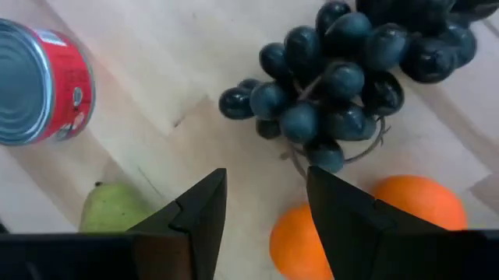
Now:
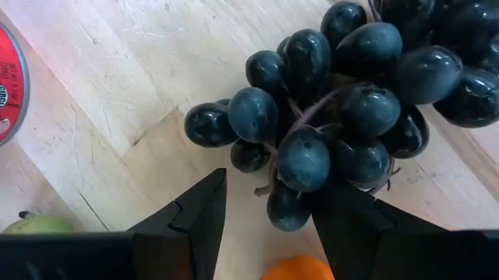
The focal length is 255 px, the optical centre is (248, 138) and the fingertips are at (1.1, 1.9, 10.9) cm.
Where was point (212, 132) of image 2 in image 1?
[239, 106]
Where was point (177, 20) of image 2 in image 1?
[203, 24]
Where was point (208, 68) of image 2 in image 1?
[230, 59]
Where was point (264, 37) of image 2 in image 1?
[274, 29]
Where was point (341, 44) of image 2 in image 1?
[327, 32]
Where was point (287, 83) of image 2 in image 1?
[291, 65]
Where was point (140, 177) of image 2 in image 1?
[183, 152]
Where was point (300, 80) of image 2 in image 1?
[299, 64]
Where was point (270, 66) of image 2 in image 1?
[276, 55]
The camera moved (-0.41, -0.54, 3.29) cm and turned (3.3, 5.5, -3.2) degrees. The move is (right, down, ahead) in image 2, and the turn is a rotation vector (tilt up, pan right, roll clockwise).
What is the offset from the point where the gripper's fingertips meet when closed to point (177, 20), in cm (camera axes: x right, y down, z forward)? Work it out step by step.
In image 1: (203, 24)
Lens distortion: small
Corrected for the turn = (203, 24) rotated by (-3.3, -5.5, 3.2) degrees = (185, 36)
Parallax in y = 36 − 20 = 16 px
Pixels from centre = 36 − 138 = -102 px
Depth = (focal length × move down − pixels from centre × move ahead) / parallax = (255 × (-0.54) − (-102) × 3.29) / 16 = (-137.7 − (-335.58)) / 16 = 197.88 / 16 = 12.4 cm
Right of the camera = (x − centre x) × depth / focal length = (177 − 248) × 12.4 / 255 = -3.5 cm
Down from the camera = (y − centre y) × depth / focal length = (20 − 138) × 12.4 / 255 = -5.7 cm
From the fingertips = (right, down, depth) − fingertips = (-3.5, -5.7, 12.4) − (1.1, 1.9, 10.9) = (-4.6, -7.6, 1.5) cm
Between the fingers? no
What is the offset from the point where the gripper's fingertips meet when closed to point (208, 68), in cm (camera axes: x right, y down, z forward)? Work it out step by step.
In image 1: (230, 59)
Lens distortion: small
Corrected for the turn = (230, 59) rotated by (-3.3, -5.5, 3.2) degrees = (210, 73)
Parallax in y = 73 − 68 = 5 px, too small to triangulate
Estimated depth ≈ 12.6 cm
Right of the camera = (x − centre x) × depth / focal length = (208 − 248) × 12.6 / 255 = -2.0 cm
Down from the camera = (y − centre y) × depth / focal length = (68 − 138) × 12.6 / 255 = -3.5 cm
From the fingertips = (right, down, depth) − fingertips = (-2.0, -3.5, 12.6) − (1.1, 1.9, 10.9) = (-3.1, -5.4, 1.7) cm
Between the fingers? no
